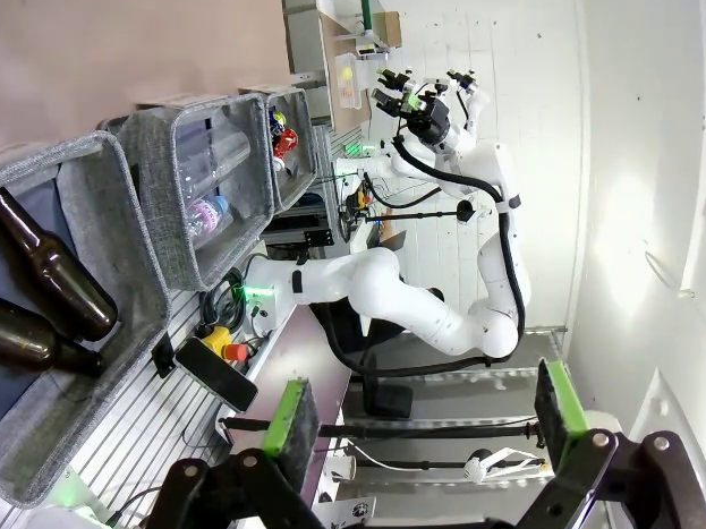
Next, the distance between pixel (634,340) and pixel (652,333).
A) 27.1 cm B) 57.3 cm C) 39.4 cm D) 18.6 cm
A) 27.1 cm
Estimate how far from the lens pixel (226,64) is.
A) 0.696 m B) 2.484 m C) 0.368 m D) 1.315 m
A) 0.696 m
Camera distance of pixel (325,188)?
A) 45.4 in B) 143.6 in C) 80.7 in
C) 80.7 in
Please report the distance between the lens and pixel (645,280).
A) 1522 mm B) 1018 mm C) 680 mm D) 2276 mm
D) 2276 mm
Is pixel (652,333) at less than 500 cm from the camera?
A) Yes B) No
A) Yes
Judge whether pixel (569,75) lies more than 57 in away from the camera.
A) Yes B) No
A) Yes
